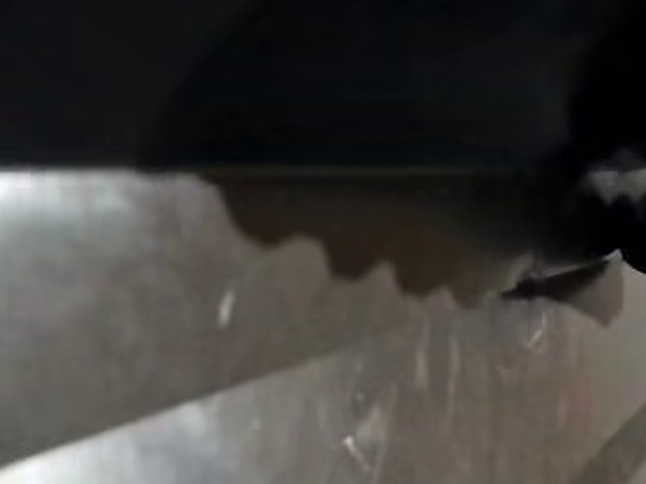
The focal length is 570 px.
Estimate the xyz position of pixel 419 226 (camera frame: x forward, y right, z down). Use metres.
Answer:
(0.081, 0.014, -0.002)

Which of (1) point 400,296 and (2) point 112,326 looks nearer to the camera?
(2) point 112,326

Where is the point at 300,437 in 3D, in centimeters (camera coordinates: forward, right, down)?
(6.6, -0.3, 2.3)

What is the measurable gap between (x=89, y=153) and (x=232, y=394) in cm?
2.7

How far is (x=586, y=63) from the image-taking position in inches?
2.74

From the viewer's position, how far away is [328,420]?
0.068 metres

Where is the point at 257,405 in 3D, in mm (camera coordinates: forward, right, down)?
(64, -7, 18)

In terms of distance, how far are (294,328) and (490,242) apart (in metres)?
0.038

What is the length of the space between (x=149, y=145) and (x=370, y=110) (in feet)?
0.080

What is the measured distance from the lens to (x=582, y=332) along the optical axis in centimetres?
10.2

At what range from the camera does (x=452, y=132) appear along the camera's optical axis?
0.252 ft

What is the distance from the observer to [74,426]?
5.3cm

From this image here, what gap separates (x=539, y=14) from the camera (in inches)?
2.32

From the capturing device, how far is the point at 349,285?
0.073 meters

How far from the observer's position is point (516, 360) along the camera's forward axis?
89 mm

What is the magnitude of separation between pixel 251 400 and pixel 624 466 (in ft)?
0.255

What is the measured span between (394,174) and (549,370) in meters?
0.046

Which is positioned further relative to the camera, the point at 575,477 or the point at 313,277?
the point at 575,477

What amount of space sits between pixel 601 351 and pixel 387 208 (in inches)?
2.29

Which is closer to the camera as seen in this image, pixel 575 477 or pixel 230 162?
pixel 230 162

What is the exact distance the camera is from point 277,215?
6.8 cm
